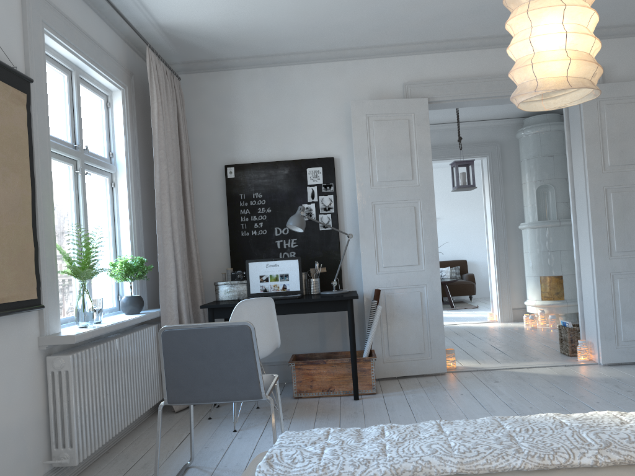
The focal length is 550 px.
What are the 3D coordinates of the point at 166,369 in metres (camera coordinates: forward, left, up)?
(2.42, 0.67, -0.53)

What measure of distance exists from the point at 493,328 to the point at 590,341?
231 centimetres

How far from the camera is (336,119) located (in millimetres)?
4774

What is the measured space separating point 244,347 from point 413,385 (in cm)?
231

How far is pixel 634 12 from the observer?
4340mm

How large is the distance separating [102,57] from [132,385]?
2.13 meters

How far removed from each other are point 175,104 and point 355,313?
2.30m

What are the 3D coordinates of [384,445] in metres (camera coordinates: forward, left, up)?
(1.26, -0.15, -0.46)

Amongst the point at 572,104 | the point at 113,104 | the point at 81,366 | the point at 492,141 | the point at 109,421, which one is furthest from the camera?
the point at 492,141

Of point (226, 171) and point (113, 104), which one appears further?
point (226, 171)

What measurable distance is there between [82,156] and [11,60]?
0.88 meters

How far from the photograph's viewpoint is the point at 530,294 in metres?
7.29

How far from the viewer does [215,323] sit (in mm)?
2372

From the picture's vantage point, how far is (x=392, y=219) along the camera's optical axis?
15.1 feet

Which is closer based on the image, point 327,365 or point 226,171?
point 327,365

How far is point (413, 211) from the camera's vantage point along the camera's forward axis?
463 centimetres

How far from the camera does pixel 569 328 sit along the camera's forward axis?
503 centimetres

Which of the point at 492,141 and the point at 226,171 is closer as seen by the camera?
the point at 226,171

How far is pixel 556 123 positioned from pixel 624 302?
3.32 metres

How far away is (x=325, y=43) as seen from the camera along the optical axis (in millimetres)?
4542

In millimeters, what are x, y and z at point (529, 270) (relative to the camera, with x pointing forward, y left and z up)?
(7272, -2809, -297)

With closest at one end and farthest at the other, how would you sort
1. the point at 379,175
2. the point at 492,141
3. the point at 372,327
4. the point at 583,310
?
the point at 372,327 < the point at 379,175 < the point at 583,310 < the point at 492,141

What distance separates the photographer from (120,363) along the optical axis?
331 centimetres
